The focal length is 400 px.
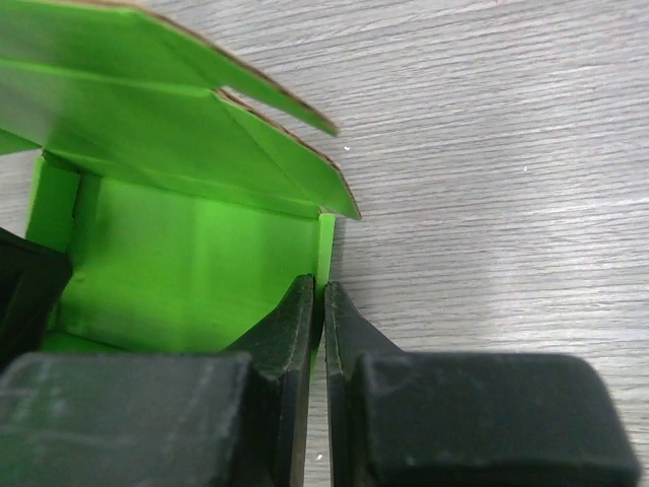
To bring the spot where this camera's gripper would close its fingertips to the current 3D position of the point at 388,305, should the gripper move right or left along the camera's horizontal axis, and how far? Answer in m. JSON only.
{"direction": "right", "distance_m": 0.028}

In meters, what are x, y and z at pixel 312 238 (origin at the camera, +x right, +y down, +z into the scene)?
(-0.005, -0.002, 0.160)

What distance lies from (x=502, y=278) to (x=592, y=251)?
33 millimetres

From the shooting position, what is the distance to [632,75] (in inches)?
5.74

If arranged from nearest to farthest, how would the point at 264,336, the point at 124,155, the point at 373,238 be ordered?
the point at 264,336, the point at 124,155, the point at 373,238

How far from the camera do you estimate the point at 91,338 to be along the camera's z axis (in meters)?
0.177

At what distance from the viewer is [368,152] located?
0.163 m

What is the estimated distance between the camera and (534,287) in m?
0.148

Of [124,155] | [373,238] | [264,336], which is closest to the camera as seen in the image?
[264,336]

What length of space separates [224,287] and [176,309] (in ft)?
0.079

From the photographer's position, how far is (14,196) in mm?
195

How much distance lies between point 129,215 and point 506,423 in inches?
7.07

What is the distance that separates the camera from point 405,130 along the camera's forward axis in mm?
160

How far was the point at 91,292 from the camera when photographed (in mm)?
178

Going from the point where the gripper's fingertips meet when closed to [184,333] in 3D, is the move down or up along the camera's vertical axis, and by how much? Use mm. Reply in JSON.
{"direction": "down", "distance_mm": 21}

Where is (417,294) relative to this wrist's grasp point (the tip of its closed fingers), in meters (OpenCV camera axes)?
(0.039, 0.002, 0.007)

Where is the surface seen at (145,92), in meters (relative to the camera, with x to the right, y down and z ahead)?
(-0.040, -0.033, 0.087)

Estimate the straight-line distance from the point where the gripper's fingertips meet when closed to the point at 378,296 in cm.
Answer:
2.6

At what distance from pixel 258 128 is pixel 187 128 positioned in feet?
0.071

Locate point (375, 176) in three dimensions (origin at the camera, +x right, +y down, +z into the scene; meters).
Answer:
(0.020, -0.027, 0.162)

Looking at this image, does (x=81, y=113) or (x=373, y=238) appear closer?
(x=81, y=113)

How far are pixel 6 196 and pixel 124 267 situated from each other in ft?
0.260

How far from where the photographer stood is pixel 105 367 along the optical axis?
0.112 feet

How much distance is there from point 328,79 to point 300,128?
24 mm

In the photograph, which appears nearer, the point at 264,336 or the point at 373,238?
the point at 264,336

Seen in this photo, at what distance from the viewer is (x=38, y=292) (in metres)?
0.155
